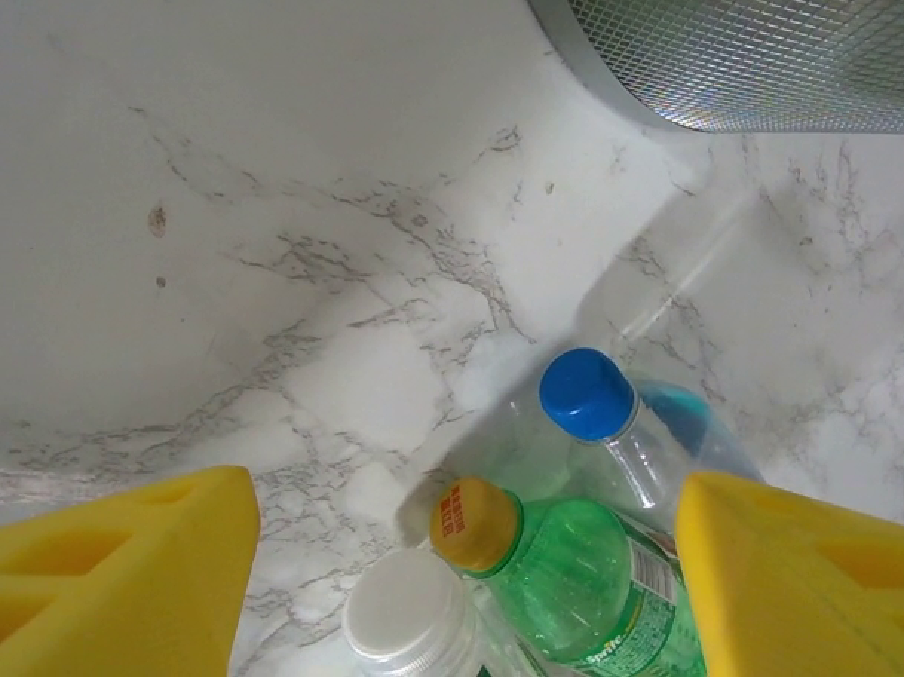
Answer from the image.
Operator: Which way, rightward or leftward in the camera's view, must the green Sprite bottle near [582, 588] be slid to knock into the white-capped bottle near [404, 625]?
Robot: Leftward.
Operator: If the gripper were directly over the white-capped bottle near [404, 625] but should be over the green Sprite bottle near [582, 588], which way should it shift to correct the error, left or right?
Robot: Right.
